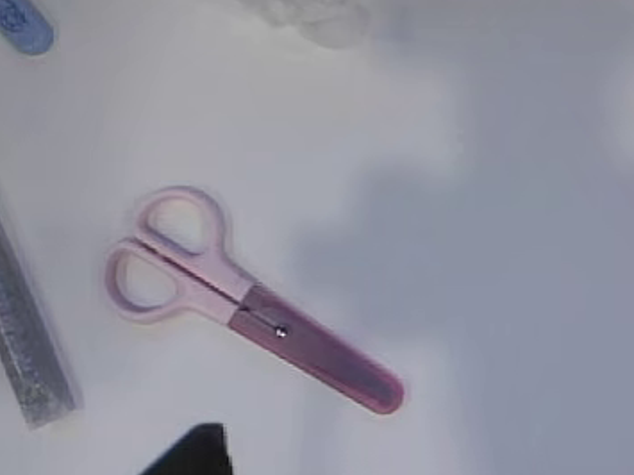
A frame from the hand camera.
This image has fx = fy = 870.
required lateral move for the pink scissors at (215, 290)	Left.
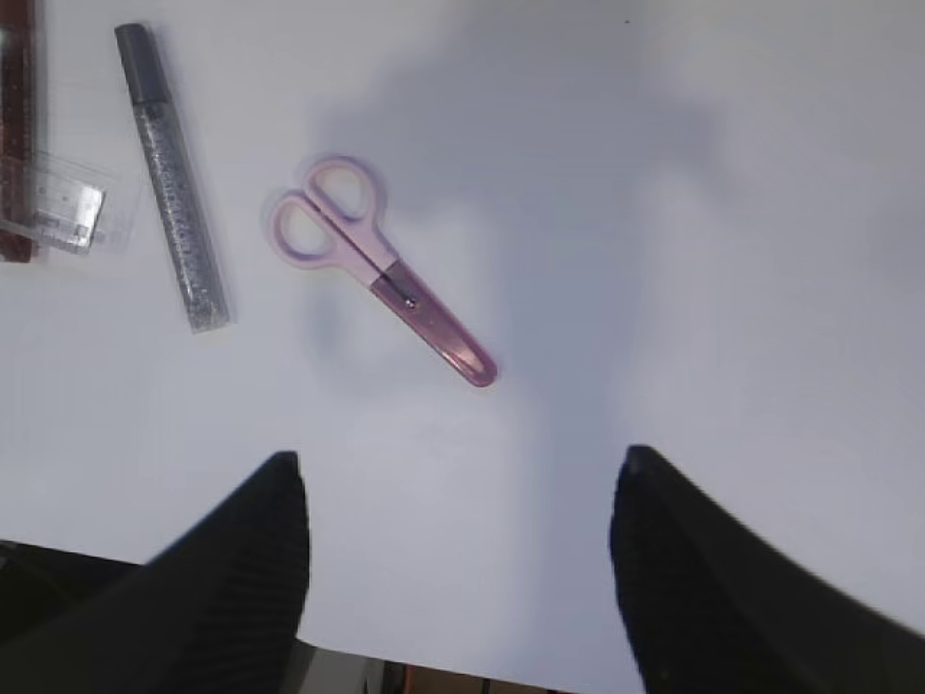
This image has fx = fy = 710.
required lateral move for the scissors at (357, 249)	Left.
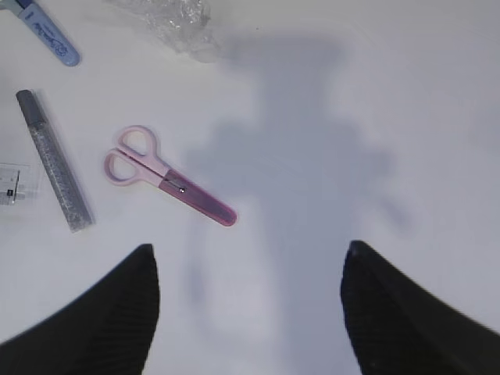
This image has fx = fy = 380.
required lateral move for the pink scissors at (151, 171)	Left.
